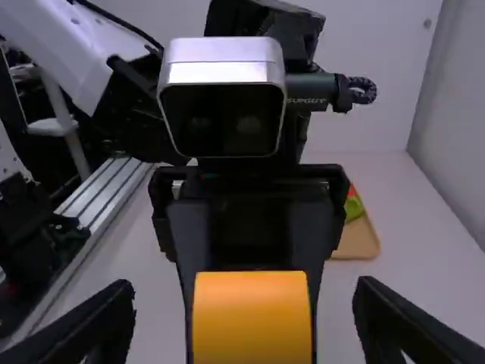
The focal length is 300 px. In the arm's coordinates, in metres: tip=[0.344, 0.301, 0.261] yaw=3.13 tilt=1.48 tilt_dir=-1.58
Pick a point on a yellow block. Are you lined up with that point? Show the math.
Yellow block: pixel (251, 318)
Where the gripper would land, going straight down: (245, 294)
Offset right in the picture ~ 0.002 m
Offset up in the picture ~ -0.015 m
Picture right, in the arm's axes = (cos(yaw), sin(yaw)) = (cos(3.13), sin(3.13)) = (-1.000, 0.012)
Picture up, in the arm's axes = (-sin(yaw), cos(yaw)) = (-0.012, -1.000)
Move = offset right * picture right + offset up * picture up = 0.002 * (-1.000, 0.012) + (-0.015) * (-0.012, -1.000) = (-0.002, 0.015) m
Goal = tip + move = (0.344, 0.301) + (-0.002, 0.015) = (0.342, 0.316) m
Distance to move = sqrt((-0.002)**2 + 0.015**2) = 0.015 m
Lined up (within 0.02 m)? 0.015 < 0.02, so yes
